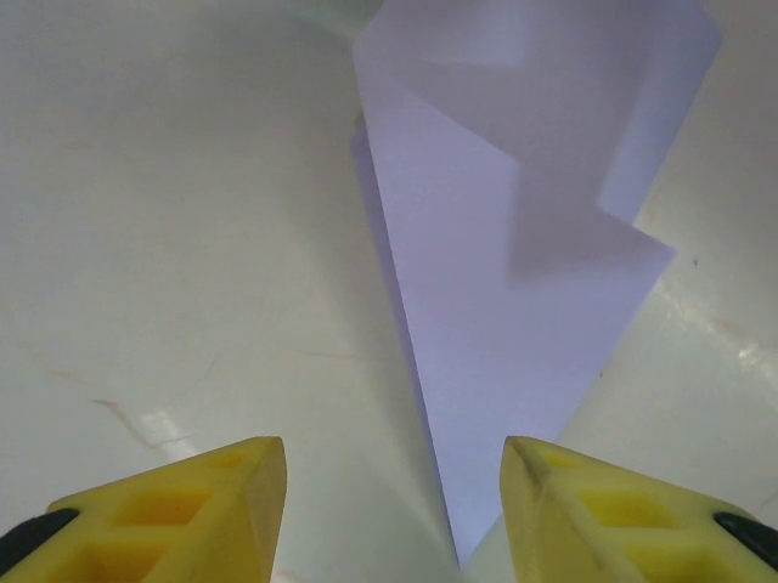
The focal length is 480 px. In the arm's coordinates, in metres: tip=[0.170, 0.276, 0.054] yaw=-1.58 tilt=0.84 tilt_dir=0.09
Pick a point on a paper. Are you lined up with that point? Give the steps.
Paper: pixel (523, 118)
Spot straight below the gripper: (409, 465)
Offset right in the image: about 0.042 m
Offset up in the image: about 0.116 m
Image right, in the arm's axes = (cos(yaw), sin(yaw)) = (cos(-1.58), sin(-1.58)) = (-0.009, -1.000)
Image up, in the arm's axes = (-sin(yaw), cos(yaw)) = (1.000, -0.009)
Move = offset right * image right + offset up * image up = 0.042 * (-0.009, -1.000) + 0.116 * (1.000, -0.009) = (0.116, -0.043) m
New position = tip + move = (0.170, 0.276) + (0.116, -0.043) = (0.286, 0.233) m
Distance to move = sqrt(0.116^2 + (-0.043)^2) = 0.124 m
Lined up (within 0.02 m)? 0.124 >= 0.02, so no
